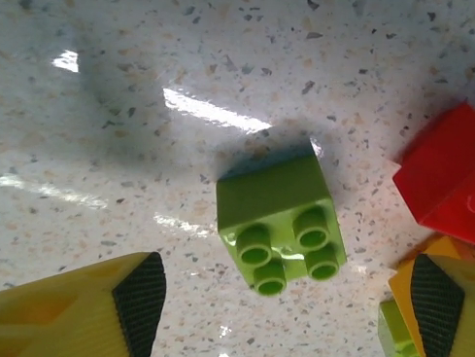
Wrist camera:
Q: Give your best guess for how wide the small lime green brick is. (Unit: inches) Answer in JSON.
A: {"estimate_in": 1.2}
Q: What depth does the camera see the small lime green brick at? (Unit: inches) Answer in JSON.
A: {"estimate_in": 4.0}
